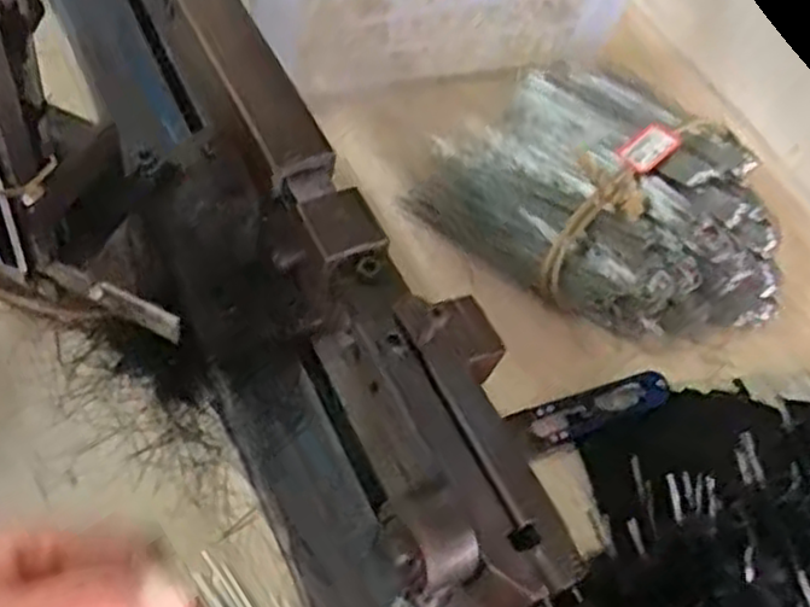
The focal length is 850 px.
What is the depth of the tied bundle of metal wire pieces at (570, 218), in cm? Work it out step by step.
Edges: (434, 145), (767, 320)
True size ≈ 23.6 cm
Apparent size = √((767 − 434)² + (320 − 145)²) = 376 px
Distance = focal length × true size ÷ apparent size = 850 × 23.6 ÷ 376 = 53.4 cm
